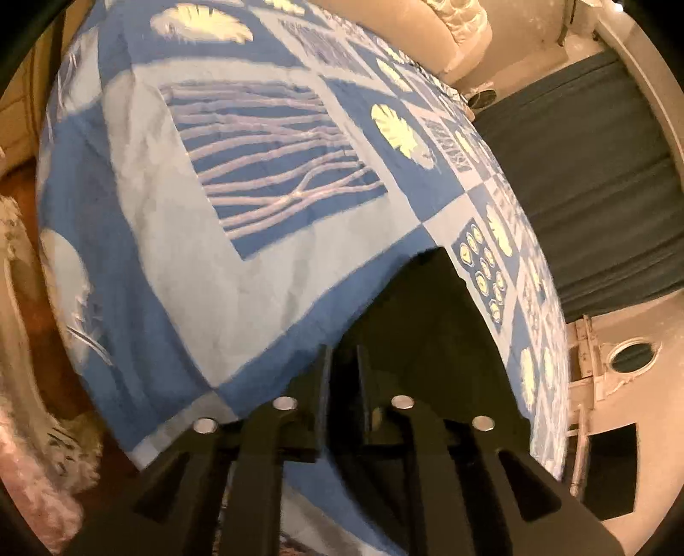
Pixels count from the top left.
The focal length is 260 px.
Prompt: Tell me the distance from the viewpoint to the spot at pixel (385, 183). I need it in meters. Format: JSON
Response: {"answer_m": 0.243}

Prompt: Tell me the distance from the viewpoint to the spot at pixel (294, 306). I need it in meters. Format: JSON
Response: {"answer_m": 0.137}

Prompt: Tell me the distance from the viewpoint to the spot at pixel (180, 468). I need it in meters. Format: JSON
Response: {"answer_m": 0.048}

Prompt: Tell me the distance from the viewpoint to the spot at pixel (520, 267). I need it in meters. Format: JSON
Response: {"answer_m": 0.594}

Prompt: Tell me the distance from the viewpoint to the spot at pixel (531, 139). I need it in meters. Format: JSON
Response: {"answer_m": 1.886}

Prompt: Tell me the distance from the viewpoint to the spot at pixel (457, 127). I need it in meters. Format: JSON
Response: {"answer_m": 0.728}

